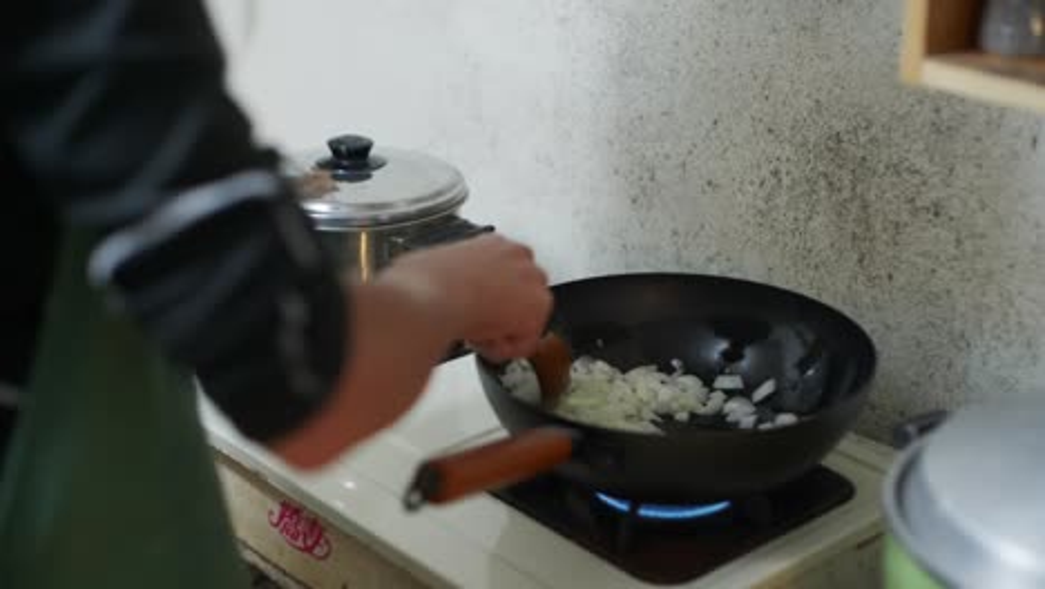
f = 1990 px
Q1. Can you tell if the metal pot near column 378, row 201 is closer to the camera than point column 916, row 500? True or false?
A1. False

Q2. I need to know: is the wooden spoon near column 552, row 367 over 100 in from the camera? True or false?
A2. False

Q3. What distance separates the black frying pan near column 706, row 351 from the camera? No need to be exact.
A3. About 160 cm from the camera.

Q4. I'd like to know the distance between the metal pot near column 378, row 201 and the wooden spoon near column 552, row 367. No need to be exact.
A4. About 27 cm.

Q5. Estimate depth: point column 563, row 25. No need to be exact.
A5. About 178 cm.

